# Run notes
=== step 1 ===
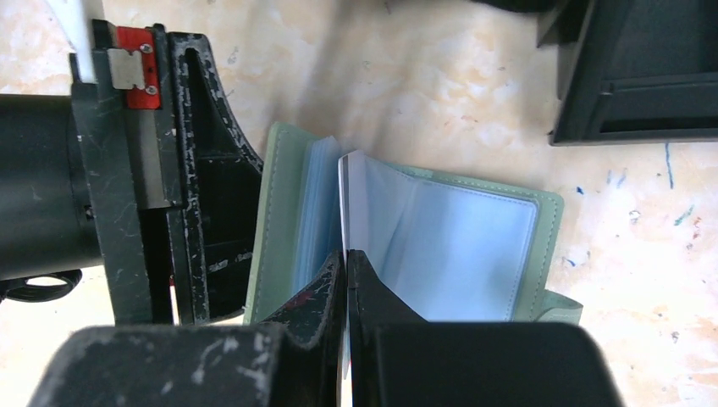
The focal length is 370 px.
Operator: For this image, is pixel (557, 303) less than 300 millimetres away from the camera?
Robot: Yes.
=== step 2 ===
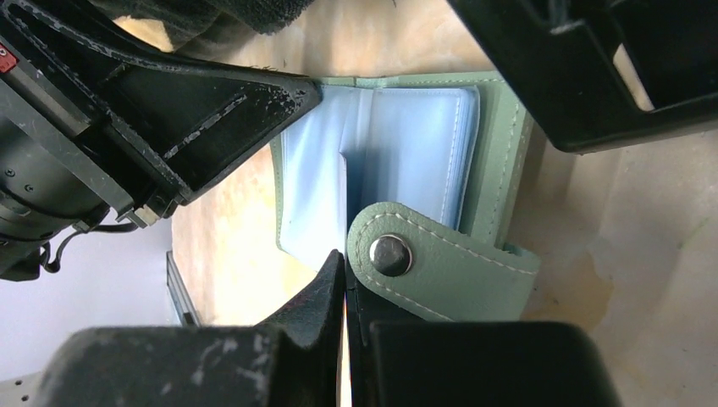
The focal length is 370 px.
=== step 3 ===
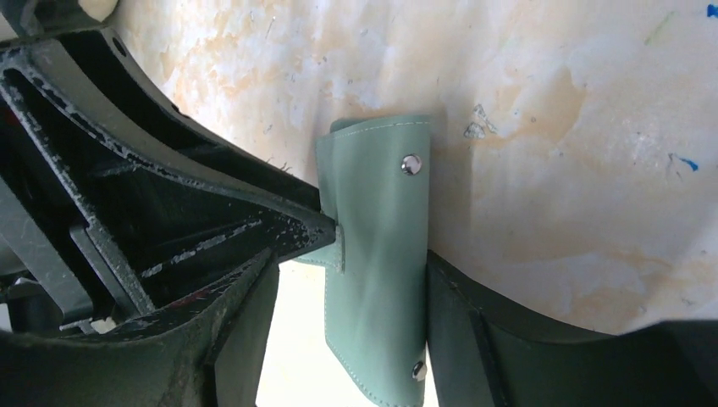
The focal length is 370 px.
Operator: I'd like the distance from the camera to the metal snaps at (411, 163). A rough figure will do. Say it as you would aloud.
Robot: One hundred eighteen millimetres.
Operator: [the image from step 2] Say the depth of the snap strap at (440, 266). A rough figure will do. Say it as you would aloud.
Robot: Ninety-five millimetres.
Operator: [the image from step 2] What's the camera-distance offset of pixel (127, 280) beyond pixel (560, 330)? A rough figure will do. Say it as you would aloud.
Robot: Six hundred sixty-four millimetres.
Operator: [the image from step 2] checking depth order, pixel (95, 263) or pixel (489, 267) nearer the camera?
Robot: Pixel (489, 267).
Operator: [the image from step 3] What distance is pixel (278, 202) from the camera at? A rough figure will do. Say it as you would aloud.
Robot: One hundred forty-nine millimetres.
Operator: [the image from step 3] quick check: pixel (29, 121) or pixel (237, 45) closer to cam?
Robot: Pixel (29, 121).
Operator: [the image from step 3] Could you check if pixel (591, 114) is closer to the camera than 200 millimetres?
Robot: Yes.
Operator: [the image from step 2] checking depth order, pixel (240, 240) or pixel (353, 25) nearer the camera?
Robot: Pixel (353, 25).
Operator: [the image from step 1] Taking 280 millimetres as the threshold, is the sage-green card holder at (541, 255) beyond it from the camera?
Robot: No.
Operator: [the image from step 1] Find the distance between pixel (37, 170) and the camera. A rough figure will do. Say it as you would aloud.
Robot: One hundred two millimetres.
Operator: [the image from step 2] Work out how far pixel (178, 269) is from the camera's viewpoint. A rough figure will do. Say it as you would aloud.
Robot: Six hundred seventy millimetres.
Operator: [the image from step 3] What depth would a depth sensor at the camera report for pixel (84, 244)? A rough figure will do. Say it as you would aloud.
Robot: One hundred eighteen millimetres.
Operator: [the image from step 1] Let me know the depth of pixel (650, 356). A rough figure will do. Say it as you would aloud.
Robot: One hundred sixty-seven millimetres.
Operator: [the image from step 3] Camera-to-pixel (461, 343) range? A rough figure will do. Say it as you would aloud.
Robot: Ninety-four millimetres.
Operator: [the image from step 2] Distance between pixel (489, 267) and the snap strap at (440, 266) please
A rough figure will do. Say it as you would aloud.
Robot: Twelve millimetres.
